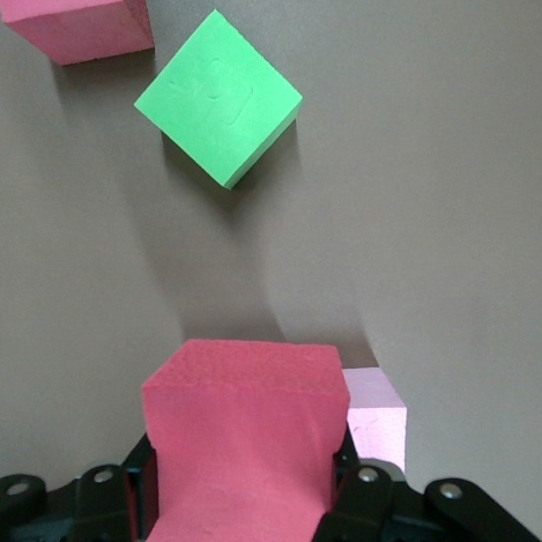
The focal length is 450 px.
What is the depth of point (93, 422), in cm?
31.3
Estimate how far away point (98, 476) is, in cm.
11.4
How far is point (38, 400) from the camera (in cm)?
30.9
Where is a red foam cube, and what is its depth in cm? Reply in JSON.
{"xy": [246, 445], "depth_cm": 12.5}
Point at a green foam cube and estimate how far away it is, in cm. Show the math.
Position in the image: (218, 97)
Opposite edges: (179, 146), (261, 57)
Size in the image = √((261 − 179)² + (146 − 57)²) = 121 px
True size ≈ 6.0 cm
Depth = focal length × true size / size in the image = 450 × 6.0 / 121 = 22.3 cm
